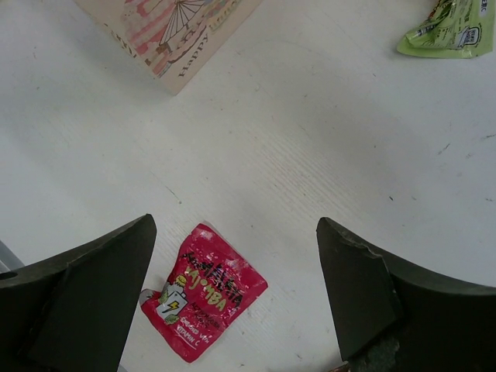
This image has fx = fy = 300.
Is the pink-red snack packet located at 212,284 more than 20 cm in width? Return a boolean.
false
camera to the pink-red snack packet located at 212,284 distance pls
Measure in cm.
28.7 cm
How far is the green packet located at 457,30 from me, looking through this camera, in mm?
268 mm
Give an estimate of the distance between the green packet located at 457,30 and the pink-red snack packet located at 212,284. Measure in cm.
32.0 cm
